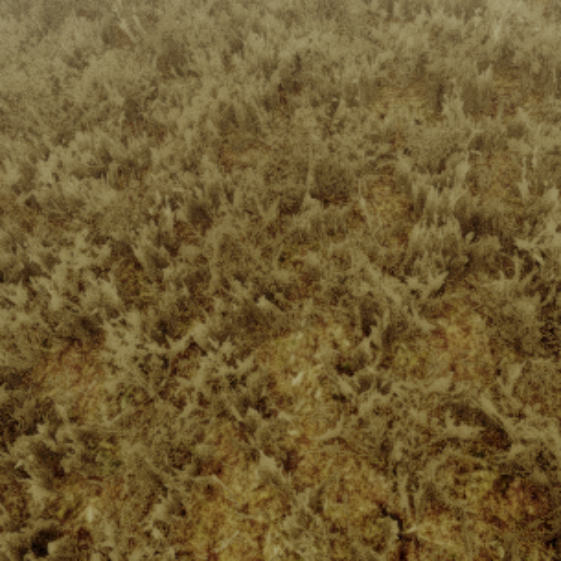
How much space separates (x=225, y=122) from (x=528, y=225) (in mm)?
2130

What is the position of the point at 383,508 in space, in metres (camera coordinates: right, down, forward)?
(0.44, 0.98, 2.80)

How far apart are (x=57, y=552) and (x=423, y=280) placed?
2038 millimetres

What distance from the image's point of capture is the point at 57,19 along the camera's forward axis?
5.00 metres

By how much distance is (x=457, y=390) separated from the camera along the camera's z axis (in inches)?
98.7

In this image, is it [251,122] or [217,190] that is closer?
[217,190]

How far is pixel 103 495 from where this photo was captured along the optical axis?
2967mm

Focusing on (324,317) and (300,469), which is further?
(324,317)

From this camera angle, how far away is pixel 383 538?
2.74 metres

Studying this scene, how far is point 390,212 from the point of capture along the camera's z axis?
3630 millimetres

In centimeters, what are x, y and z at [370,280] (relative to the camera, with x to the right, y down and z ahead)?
(44, -2, 298)

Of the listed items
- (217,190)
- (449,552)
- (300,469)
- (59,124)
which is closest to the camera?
(449,552)

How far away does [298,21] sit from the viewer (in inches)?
174

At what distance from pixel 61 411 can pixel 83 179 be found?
1.63 meters

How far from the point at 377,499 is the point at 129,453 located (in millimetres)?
1122

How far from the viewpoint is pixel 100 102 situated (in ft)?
13.7

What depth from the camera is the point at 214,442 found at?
3.04 m

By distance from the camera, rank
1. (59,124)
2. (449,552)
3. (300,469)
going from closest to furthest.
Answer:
(449,552) < (300,469) < (59,124)

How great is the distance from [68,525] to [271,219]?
177cm

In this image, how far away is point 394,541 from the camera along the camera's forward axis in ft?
8.95

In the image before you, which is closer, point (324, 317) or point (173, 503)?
point (173, 503)

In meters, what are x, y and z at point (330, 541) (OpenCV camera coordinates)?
(0.20, 1.11, 2.76)

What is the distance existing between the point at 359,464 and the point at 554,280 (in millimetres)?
1331
